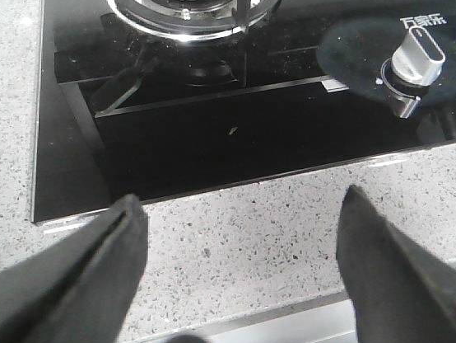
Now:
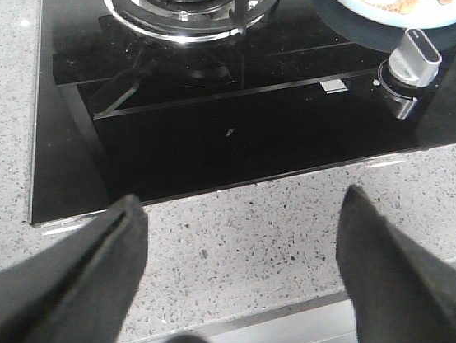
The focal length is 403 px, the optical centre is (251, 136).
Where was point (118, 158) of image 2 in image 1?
[121, 157]
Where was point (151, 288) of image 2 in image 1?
[154, 287]
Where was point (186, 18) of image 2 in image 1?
[188, 16]
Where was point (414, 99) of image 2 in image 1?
[417, 98]
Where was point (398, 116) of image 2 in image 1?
[401, 115]
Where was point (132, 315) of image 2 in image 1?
[135, 314]
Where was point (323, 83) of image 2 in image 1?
[325, 82]
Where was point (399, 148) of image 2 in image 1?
[402, 147]
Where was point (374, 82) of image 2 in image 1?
[377, 81]
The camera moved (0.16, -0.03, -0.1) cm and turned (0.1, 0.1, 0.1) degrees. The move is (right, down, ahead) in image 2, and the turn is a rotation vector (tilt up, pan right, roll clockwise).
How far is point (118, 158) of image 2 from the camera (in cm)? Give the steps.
Match in image 1: (121, 157)
Lens distortion: small
Without the rotation = (121, 157) rotated by (-0.1, -0.1, -0.1) degrees = (120, 158)
Parallax in x = 120 - 118 = 2 px, too small to triangulate
Depth by eye: about 30.1 cm
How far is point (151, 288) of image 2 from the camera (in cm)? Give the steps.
Match in image 1: (154, 287)
Lens distortion: small
Without the rotation = (154, 287) rotated by (-0.1, -0.1, -0.1) degrees = (153, 288)
Parallax in x = 153 - 151 = 2 px, too small to triangulate
Depth by eye: about 25.2 cm
